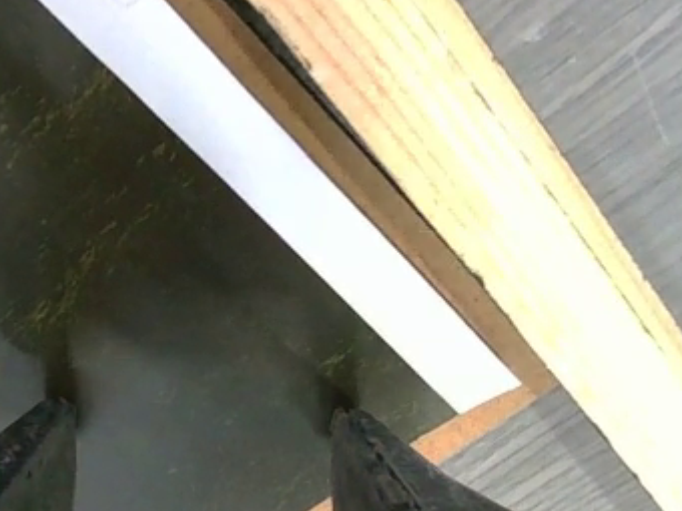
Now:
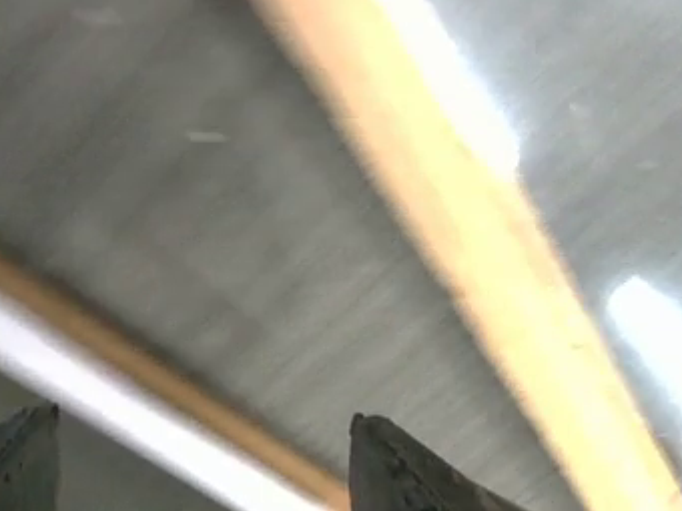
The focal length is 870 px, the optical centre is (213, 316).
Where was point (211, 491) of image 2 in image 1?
[381, 333]
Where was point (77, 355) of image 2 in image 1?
[254, 90]
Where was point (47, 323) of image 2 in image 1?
[223, 32]
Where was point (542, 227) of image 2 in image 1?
out of view
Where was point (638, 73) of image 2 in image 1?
out of view
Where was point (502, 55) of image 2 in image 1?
out of view
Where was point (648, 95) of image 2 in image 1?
out of view
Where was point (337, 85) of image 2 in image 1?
out of view
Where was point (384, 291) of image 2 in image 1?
out of view
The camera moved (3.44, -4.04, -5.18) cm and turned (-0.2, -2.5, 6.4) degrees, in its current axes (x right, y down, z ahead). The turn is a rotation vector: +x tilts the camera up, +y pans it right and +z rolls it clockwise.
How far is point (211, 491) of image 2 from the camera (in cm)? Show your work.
Match in image 1: (381, 333)
Lens distortion: small
Without the rotation = (381, 333) rotated by (0.2, 2.5, -6.4) degrees = (421, 309)
Disparity in x = 421 - 211 = 210 px
Pixels from centre = 421 - 213 = 208 px
Depth = (focal length · move right - pixels from centre · move ahead) / disparity = (870 · 3.44 - 208 · (-5.18)) / 210 = (2992.8 - (-1077.44)) / 210 = 4070.24 / 210 = 19.4 cm
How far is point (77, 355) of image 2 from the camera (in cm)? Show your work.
Match in image 1: (254, 90)
Lens distortion: small
Without the rotation = (254, 90) rotated by (0.2, 2.5, -6.4) degrees = (266, 81)
Disparity in y = 81 - 355 = -274 px
Pixels from centre = 81 - 316 = -235 px
Depth = (focal length · move down - pixels from centre · move ahead) / disparity = (870 · (-4.04) - (-235) · (-5.18)) / (-274) = (-3514.8 - 1217.3) / (-274) = -4732.1 / (-274) = 17.3 cm
